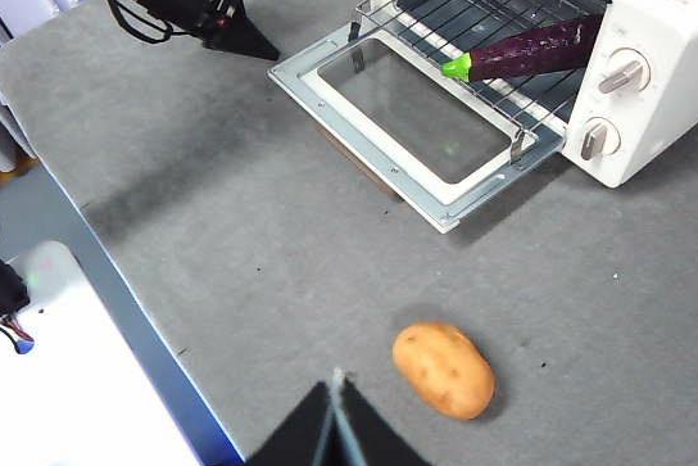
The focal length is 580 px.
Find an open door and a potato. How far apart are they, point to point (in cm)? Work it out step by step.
Open door: at (409, 112), depth ≈ 66.2 cm
Potato: at (442, 371), depth ≈ 45.9 cm
Offset in the image plane ≈ 26.6 cm
Depth offset = 66.2 - 45.9 = 20.3 cm
Distance = √(offset in the image plane² + depth offset²) = √(26.6² + 20.3²) = 33.5 cm
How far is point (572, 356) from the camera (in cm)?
50.7
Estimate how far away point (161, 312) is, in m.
0.566
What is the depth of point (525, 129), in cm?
56.1
